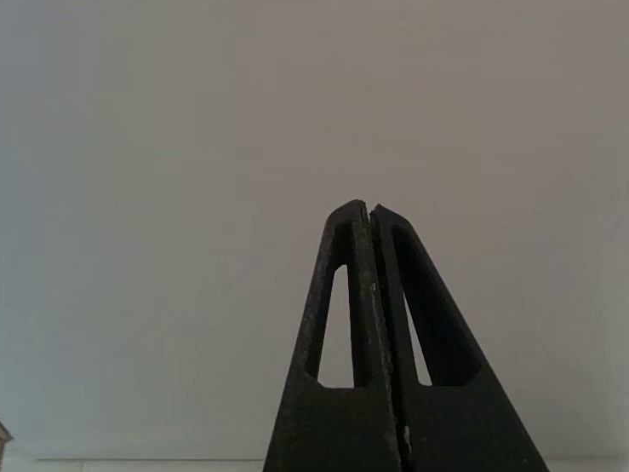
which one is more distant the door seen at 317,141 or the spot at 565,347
spot at 565,347

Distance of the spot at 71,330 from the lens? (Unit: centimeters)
67.3

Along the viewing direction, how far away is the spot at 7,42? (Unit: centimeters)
43.5

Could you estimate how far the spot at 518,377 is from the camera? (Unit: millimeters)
685

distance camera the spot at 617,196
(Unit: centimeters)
50.3

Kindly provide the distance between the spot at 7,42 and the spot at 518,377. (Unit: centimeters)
64.7

